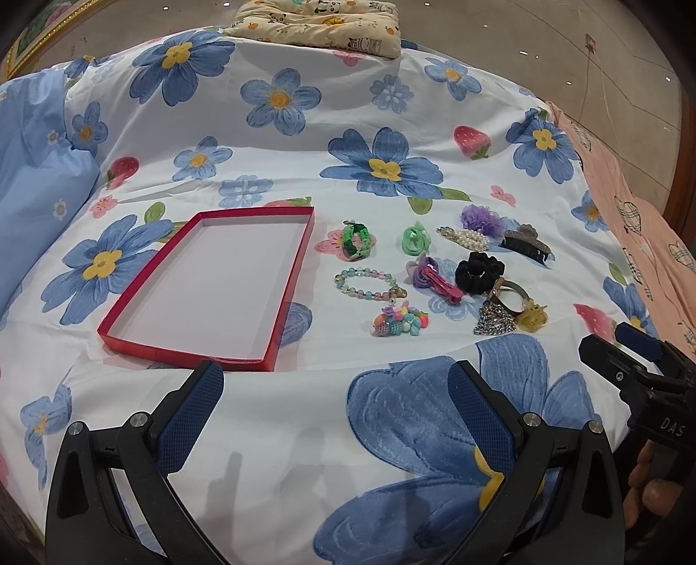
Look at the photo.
What depth does the camera see the floral bedspread at (x=305, y=457) at? (in centimetres) Roughly is fine. Leave out the unit.

15

Is it the spot at (x=266, y=298) or the spot at (x=279, y=229) that's closer to the camera?

spot at (x=266, y=298)

Is it the case that the red tray at (x=208, y=283) is closer to the camera than the spot at (x=333, y=430)?

no

What's farther from the viewpoint: the spot at (x=299, y=196) or the spot at (x=302, y=168)?

spot at (x=302, y=168)

Tell me how far into the scene the spot at (x=282, y=292) sits, measured from the camera. (in centimetres) Roughly is fine. Leave out the unit.

30

How far is the spot at (x=443, y=223) from me, looking through this camera? (in centimetres) Roughly is fine. Leave out the unit.

43

From the red tray at (x=208, y=283), how far is the spot at (x=302, y=168)? (in centimetres) Roughly is fine. Leave out the unit.

35

